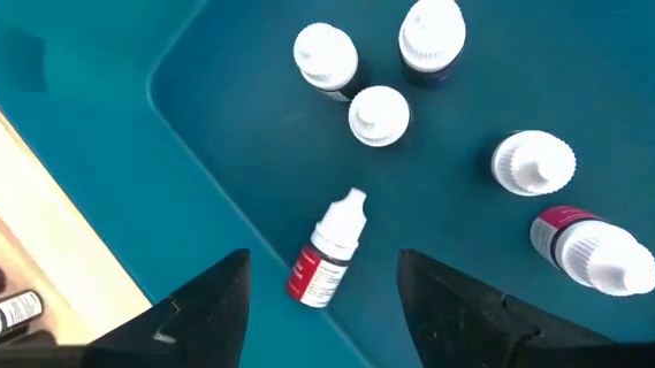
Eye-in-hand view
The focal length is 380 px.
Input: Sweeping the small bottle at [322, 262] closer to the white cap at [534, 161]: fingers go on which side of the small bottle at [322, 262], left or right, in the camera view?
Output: left
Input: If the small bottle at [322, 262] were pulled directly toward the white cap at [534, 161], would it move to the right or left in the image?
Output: right
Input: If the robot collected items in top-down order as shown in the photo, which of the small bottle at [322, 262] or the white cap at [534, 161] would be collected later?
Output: the small bottle
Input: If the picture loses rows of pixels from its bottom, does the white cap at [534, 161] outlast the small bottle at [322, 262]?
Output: yes
